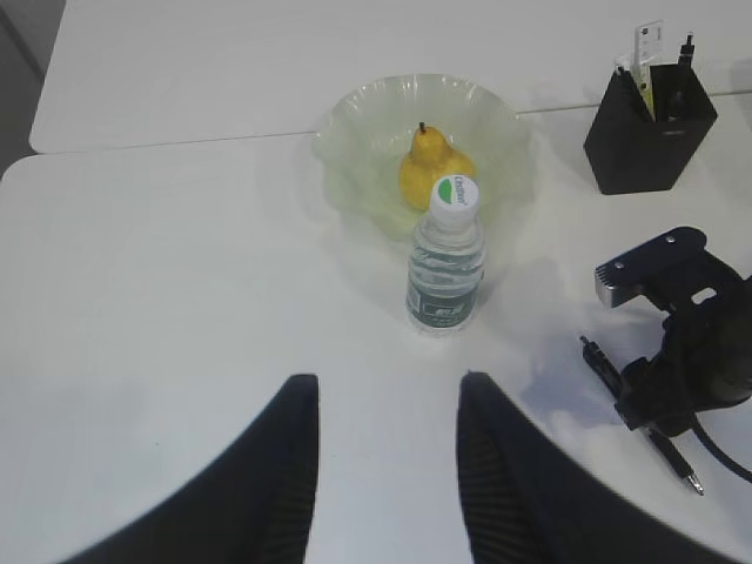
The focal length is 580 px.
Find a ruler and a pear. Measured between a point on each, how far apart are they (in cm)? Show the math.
Ruler: at (645, 53), depth ≈ 54.5 cm
Pear: at (429, 165), depth ≈ 53.7 cm
Offset across the image ≈ 22.8 cm
Depth offset = 54.5 - 53.7 = 0.8 cm
Distance = √(offset across the image² + depth offset²) = √(22.8² + 0.8²) = 22.8 cm
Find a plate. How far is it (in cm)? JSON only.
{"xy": [354, 131], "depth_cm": 60.9}
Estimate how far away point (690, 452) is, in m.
0.458
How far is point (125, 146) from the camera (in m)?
0.647
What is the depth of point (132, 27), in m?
0.759
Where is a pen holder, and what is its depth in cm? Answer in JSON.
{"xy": [646, 154], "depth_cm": 54.5}
